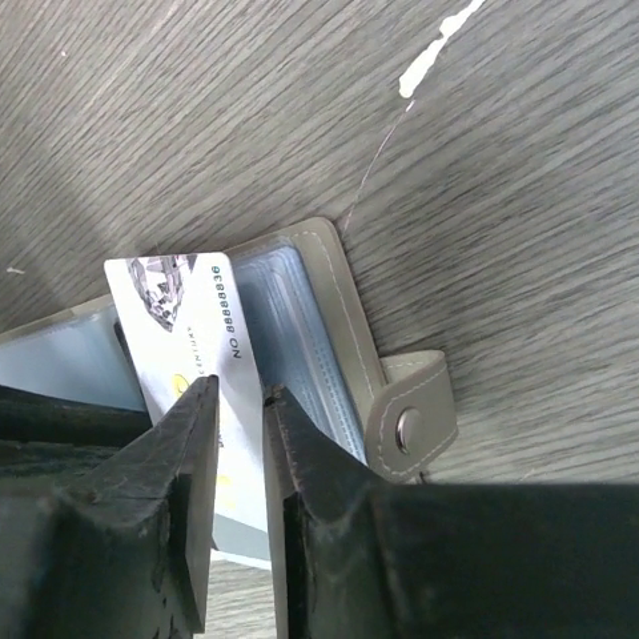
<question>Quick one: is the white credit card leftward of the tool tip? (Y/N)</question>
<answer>Y.</answer>
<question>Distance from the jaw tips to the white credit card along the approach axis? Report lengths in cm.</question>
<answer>Looking down the gripper's axis, the fingertips are behind the white credit card by 2.4 centimetres.</answer>
